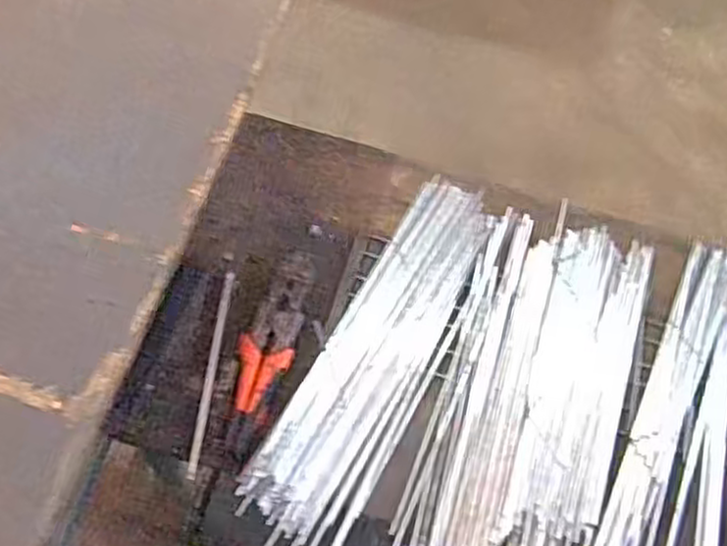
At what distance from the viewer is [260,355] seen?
0.70 m

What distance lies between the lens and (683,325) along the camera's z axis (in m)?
0.76

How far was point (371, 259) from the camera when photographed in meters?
0.76

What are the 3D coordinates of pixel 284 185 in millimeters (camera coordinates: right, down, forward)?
(-84, -93, 801)

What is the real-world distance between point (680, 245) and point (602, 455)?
249 mm

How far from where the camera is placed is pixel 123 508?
4.078ft

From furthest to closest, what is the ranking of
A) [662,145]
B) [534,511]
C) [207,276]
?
1. [662,145]
2. [207,276]
3. [534,511]

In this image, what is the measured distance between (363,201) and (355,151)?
3.88 inches

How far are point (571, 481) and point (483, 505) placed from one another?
0.08 meters

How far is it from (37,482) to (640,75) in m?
1.82

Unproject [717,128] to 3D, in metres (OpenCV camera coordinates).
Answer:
(0.869, -0.355, 1.880)

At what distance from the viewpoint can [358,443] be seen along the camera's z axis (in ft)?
2.21

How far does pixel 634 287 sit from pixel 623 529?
24.0cm

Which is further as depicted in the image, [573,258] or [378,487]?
[573,258]

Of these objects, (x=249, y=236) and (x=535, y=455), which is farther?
(x=249, y=236)

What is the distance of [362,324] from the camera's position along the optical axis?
2.361 ft

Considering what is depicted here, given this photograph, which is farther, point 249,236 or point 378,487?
point 249,236

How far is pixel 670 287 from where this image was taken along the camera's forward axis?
777mm

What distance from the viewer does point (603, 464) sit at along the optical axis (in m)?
0.68

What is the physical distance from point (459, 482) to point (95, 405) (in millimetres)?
320

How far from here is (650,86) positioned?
1.92m

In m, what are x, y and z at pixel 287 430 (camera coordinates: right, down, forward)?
(-0.066, 0.138, 0.663)

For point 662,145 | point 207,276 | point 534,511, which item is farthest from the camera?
point 662,145
